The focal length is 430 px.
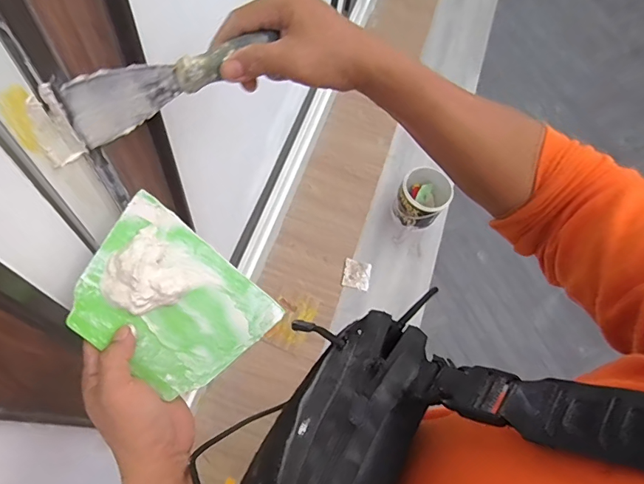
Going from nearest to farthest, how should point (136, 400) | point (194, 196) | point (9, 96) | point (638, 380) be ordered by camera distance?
point (638, 380) → point (9, 96) → point (136, 400) → point (194, 196)

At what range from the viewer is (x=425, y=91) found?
36.4 cm

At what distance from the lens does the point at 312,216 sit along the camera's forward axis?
170.1cm

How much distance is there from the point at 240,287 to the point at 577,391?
274 millimetres

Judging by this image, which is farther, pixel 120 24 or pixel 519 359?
pixel 519 359

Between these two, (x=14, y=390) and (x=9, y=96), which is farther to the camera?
(x=14, y=390)

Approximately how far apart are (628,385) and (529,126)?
0.754 ft

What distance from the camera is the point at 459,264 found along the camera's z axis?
1629mm

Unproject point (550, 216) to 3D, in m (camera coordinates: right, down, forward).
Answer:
(0.190, -0.021, 0.370)

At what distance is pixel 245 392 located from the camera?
55.51 inches

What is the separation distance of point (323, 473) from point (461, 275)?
1433 mm

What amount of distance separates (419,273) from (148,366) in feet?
4.66

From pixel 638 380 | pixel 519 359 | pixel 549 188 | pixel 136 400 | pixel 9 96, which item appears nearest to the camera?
pixel 638 380

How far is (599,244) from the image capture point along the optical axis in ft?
1.04

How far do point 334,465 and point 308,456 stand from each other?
22 mm

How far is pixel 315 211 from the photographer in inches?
67.51

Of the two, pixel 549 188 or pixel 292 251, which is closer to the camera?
pixel 549 188

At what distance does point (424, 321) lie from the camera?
5.167 feet

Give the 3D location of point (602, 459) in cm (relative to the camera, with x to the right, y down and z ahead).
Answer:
(12.8, 10.0, 20.2)

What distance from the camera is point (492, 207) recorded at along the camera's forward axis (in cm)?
40.9

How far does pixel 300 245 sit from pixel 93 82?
1326 millimetres

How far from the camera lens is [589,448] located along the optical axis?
20.9 centimetres

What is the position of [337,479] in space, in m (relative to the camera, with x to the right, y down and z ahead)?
(0.010, 0.152, 0.276)
